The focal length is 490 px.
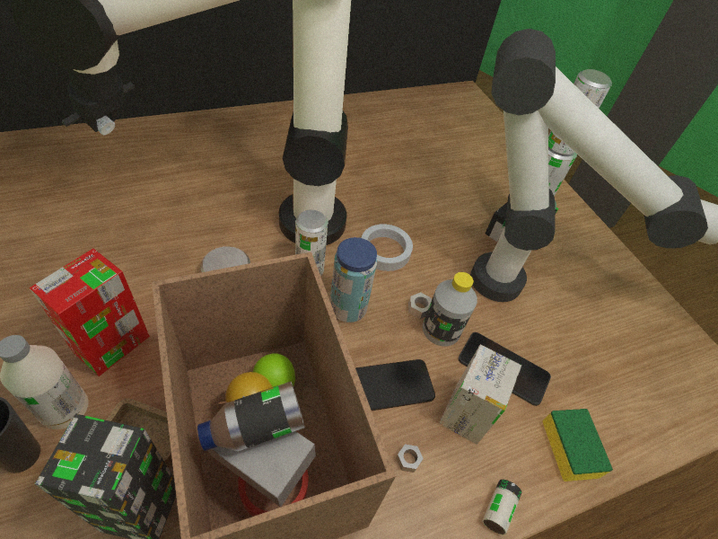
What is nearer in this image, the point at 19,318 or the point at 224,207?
the point at 19,318

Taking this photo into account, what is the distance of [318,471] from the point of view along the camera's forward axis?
0.680m

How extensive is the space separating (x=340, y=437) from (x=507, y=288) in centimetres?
41.7

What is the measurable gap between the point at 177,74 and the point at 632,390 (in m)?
1.120

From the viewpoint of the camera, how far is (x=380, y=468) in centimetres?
49.6

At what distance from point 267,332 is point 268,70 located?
721mm

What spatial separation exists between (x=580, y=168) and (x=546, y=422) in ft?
5.281

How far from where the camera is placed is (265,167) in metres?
1.080

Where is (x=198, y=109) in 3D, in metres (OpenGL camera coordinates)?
(-0.389, 0.389, -1.183)

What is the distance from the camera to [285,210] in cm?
95.2

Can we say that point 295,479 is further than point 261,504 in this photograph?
No

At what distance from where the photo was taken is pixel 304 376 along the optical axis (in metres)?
0.768

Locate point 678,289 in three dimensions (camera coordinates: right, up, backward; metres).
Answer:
(1.253, -0.079, -1.906)

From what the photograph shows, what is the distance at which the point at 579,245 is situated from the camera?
103.1cm

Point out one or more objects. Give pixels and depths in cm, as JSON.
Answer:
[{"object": "jar", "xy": [353, 278], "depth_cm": 74.6}, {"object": "battery", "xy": [502, 507], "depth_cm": 64.8}, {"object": "box", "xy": [92, 310], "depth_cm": 65.0}]

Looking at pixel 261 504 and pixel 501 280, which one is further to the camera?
pixel 501 280

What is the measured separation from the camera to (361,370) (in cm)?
78.0

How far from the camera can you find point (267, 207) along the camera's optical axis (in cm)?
100.1
